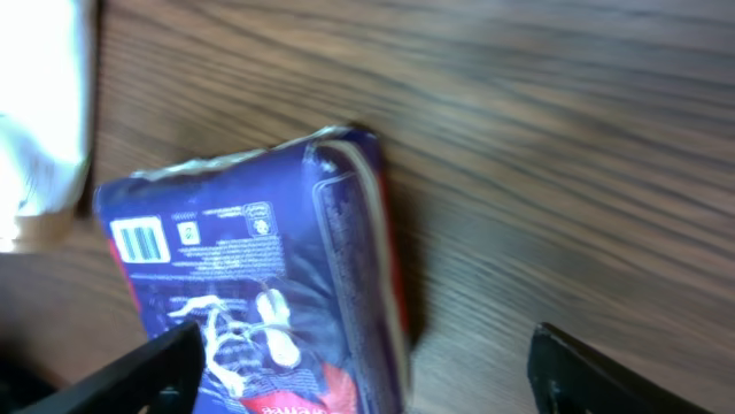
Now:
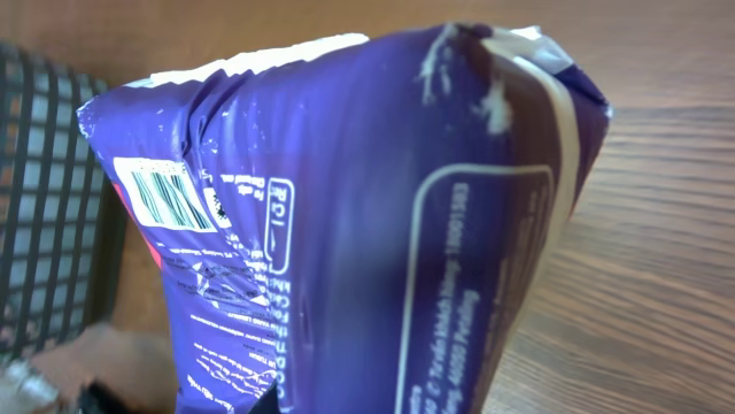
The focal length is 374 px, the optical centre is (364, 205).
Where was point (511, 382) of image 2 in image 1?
[461, 332]
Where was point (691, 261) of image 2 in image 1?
out of view
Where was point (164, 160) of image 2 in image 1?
moved
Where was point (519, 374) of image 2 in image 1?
[475, 320]
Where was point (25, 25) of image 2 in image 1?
out of view
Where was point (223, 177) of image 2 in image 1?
moved
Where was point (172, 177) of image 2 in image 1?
moved
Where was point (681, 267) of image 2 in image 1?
out of view
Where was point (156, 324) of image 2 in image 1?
out of view
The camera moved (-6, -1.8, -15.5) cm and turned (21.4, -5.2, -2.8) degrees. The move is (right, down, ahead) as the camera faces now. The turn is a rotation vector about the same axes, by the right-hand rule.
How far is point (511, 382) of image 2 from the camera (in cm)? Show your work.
In image 1: (461, 332)
Lens distortion: small
Without the rotation = (461, 332) rotated by (-21.4, 5.2, 2.8) degrees = (516, 536)
Parallax in y = 536 - 382 = 154 px
Pixels from centre = 536 - 205 = 331 px
Depth = (focal length * move down - pixels from centre * move ahead) / parallax = (374 * (-1.8) - 331 * (-15.5)) / 154 = (-673.2 - (-5130.5)) / 154 = 4457.3 / 154 = 28.9 cm
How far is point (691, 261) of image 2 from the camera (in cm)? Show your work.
In image 1: out of view, so can't triangulate
Estimated depth ~ 24.7 cm
